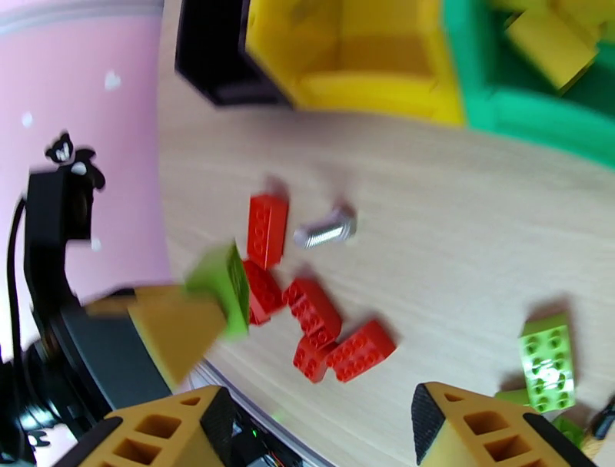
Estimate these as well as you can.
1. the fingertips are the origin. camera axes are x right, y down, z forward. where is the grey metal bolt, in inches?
(0.5, -2.4, 5.9)
